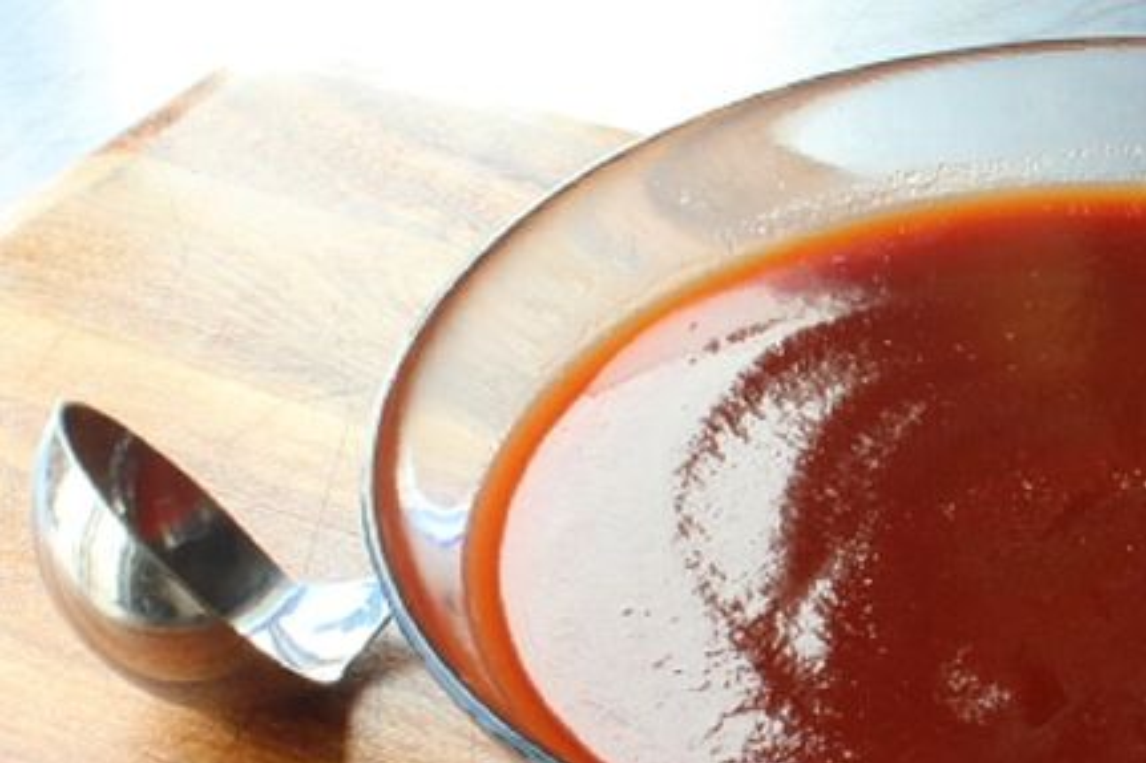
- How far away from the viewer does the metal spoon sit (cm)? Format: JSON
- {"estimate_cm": 49.9}
